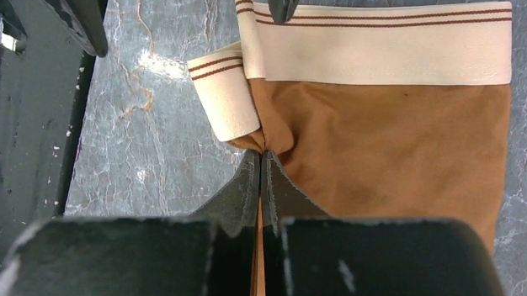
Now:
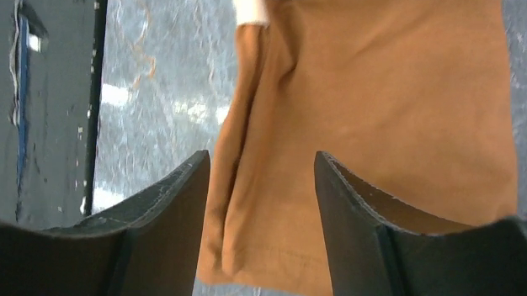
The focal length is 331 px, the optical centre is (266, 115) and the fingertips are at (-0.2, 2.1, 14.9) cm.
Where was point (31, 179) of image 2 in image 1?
out of view
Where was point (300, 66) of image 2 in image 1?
[299, 149]
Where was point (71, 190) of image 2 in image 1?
[39, 205]
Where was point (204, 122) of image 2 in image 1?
[198, 170]
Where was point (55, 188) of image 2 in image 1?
[21, 201]
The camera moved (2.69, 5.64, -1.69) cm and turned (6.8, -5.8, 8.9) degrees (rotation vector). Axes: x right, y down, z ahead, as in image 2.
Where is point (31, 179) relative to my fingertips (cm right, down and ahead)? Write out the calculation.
Match in image 1: out of view, so can't triangulate
Depth ≈ 25.7 cm
Right of the camera ≈ -18.5 cm
Down from the camera ≈ 5.0 cm
Offset = (right, down, depth) - fingertips = (-18.5, 5.0, 25.7) - (-0.2, 2.1, 14.9) = (-18.3, 2.9, 10.8) cm
Between the fingers? no
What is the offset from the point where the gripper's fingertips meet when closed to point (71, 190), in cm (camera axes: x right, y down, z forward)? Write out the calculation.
Match in image 1: (39, 205)
Lens distortion: small
Corrected for the turn = (39, 205) rotated by (-6.8, 5.8, -8.9) degrees = (95, 273)
Disparity in y = 273 - 190 = 83 px
Pixels from centre = 273 - 115 = 158 px
Depth = (focal length × move down - pixels from centre × move ahead) / disparity = (331 × 5.64 - 158 × (-1.69)) / 83 = (1866.84 - (-267.02)) / 83 = 2133.86 / 83 = 25.7 cm
Right of the camera ≈ -15.3 cm
Down from the camera ≈ 5.9 cm
Offset = (right, down, depth) - fingertips = (-15.3, 5.9, 25.7) - (-0.2, 2.1, 14.9) = (-15.1, 3.8, 10.8) cm
Between the fingers? no
